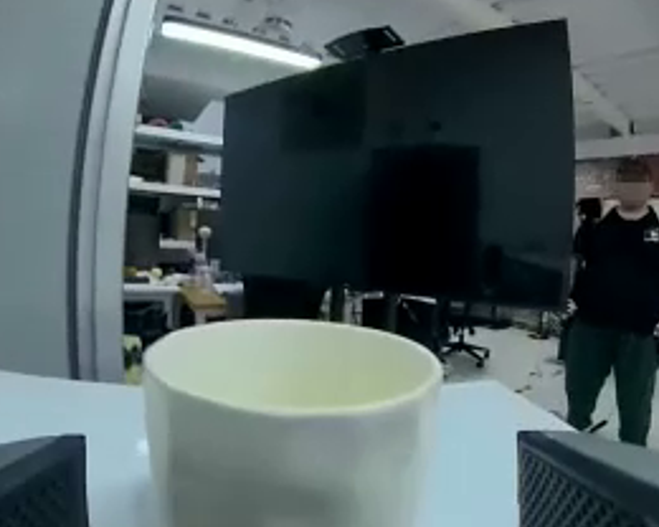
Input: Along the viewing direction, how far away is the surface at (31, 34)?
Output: 31 cm
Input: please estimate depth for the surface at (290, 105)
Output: 121 cm
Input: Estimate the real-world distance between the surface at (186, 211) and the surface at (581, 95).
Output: 374 cm
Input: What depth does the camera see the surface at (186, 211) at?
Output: 286 cm
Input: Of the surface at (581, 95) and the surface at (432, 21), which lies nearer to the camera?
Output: The surface at (432, 21)
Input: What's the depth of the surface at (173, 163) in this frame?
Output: 298 cm
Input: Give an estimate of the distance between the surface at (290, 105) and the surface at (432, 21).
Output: 219 cm
